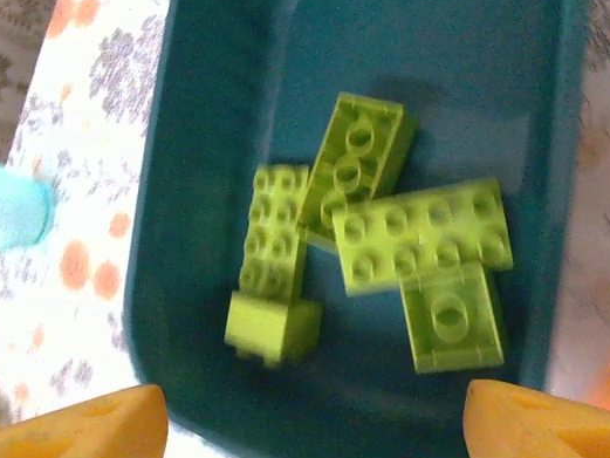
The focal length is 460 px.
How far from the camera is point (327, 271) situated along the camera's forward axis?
21.9 cm

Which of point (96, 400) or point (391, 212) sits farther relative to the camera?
point (391, 212)

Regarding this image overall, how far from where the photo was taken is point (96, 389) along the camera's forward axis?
0.998 ft

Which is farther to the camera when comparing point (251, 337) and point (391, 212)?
point (251, 337)

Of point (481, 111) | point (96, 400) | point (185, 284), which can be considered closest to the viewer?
point (96, 400)

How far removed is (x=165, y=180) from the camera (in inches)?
8.15

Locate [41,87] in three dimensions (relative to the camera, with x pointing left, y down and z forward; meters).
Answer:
(0.225, -0.121, 0.389)

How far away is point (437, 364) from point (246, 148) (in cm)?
14.4

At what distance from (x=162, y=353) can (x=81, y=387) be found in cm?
15.8

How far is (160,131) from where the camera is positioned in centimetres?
20.4

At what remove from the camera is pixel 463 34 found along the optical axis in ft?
0.646

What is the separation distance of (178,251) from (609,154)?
0.181m

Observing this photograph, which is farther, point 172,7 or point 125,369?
point 125,369

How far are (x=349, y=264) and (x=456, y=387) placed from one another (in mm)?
65

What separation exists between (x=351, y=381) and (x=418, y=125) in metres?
0.118

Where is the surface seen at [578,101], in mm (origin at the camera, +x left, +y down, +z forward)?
(-70, -33, 115)

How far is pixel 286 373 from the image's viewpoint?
0.716 feet

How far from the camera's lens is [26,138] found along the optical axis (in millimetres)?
394

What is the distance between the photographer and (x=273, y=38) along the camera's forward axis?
0.247 meters

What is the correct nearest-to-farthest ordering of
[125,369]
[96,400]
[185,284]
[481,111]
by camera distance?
[96,400] → [481,111] → [185,284] → [125,369]

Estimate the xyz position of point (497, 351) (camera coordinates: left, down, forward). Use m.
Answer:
(-0.066, 0.042, 0.155)

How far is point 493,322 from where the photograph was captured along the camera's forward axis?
15.6 cm

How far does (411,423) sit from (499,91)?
0.139m
